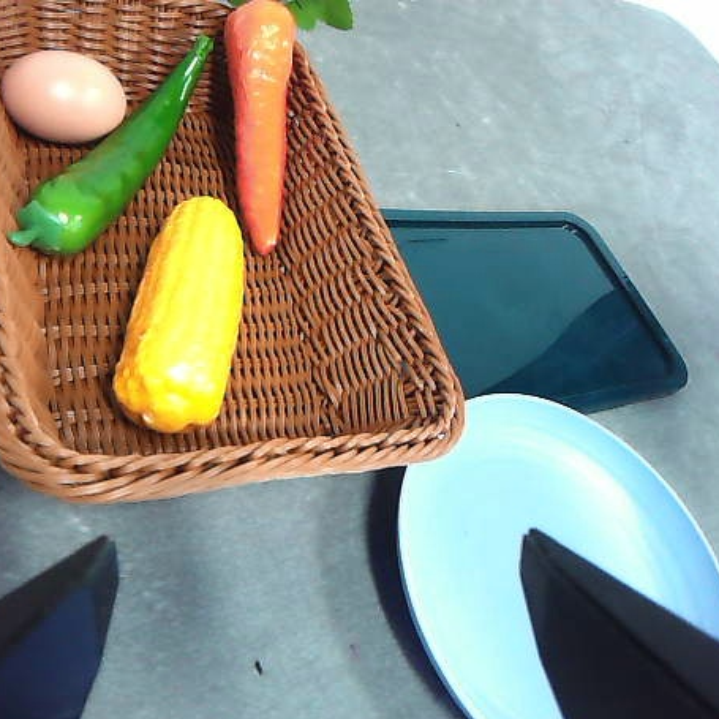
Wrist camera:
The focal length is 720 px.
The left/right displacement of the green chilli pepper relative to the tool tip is 11 cm to the left.
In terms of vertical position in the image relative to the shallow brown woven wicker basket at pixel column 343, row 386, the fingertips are further down.
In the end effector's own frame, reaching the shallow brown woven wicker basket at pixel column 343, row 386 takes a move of 1 cm to the right, 6 cm down and 23 cm forward.
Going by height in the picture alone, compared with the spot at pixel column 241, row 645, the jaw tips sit higher.
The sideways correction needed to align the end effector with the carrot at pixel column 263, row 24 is 3 cm to the left.
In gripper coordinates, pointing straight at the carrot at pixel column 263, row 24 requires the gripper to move up.
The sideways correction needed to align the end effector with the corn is 6 cm to the left.
